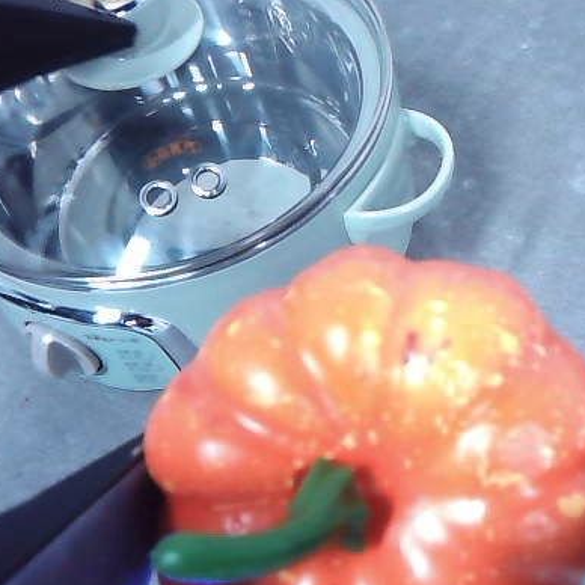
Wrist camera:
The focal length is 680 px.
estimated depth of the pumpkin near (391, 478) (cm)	10.1
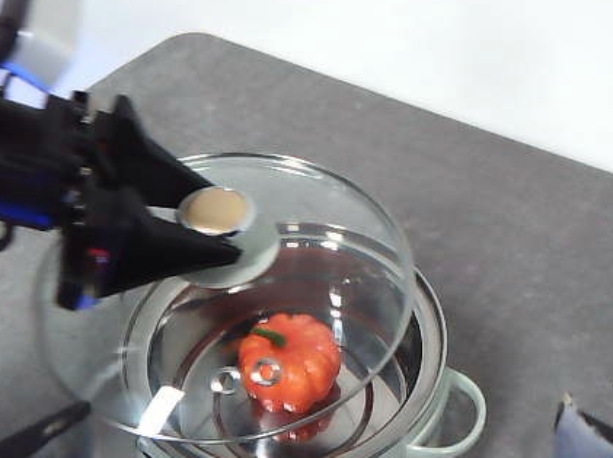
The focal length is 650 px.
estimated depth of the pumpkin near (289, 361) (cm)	49.5
